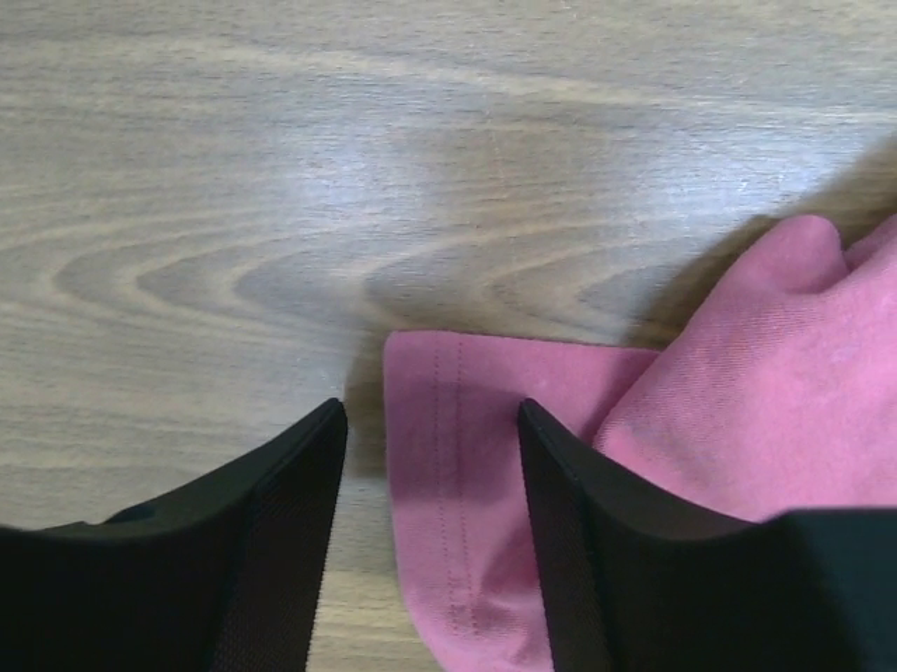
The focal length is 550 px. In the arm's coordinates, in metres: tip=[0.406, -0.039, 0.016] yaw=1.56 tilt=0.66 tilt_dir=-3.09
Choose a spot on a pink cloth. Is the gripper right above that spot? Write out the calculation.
Pink cloth: at (761, 416)
Where the gripper would land: (431, 402)
Gap right in the image: about 0.083 m
Gap up in the image: about 0.001 m
Image right, in the arm's axes = (cos(yaw), sin(yaw)) = (cos(1.56), sin(1.56)) = (0.011, 1.000)
Image up, in the arm's axes = (-sin(yaw), cos(yaw)) = (-1.000, 0.011)
Move = gap right * image right + gap up * image up = 0.083 * (0.011, 1.000) + 0.001 * (-1.000, 0.011) = (0.000, 0.083) m
New position = tip + move = (0.406, -0.039) + (0.000, 0.083) = (0.406, 0.044) m
Distance to move = sqrt(0.000^2 + 0.083^2) = 0.083 m
Lined up (within 0.02 m)? 0.083 >= 0.02, so no
